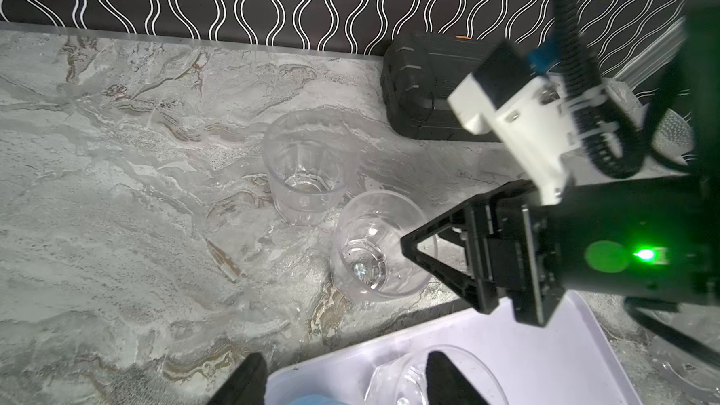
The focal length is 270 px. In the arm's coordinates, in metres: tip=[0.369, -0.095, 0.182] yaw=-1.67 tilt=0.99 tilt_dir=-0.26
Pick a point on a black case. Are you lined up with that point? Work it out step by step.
Black case: at (428, 60)
Where the gripper would land if lowered straight down: (306, 369)
Error right in the picture ≈ 0.130 m
Error up in the picture ≈ 0.334 m
Picture right, in the arm's axes = (cos(yaw), sin(yaw)) = (cos(-1.67), sin(-1.67)) = (-0.099, -0.995)
Picture up, in the arm's axes = (-sin(yaw), cos(yaw)) = (0.995, -0.099)
Move = error right × picture right + error up × picture up = 0.130 × (-0.099, -0.995) + 0.334 × (0.995, -0.099) = (0.319, -0.162) m
Goal = tip + move = (0.369, -0.095) + (0.319, -0.162) = (0.688, -0.257) m
Length of the move = √(0.319² + (-0.162)²) = 0.358 m
Lined up (within 0.02 m)? 0.358 ≥ 0.02, so no
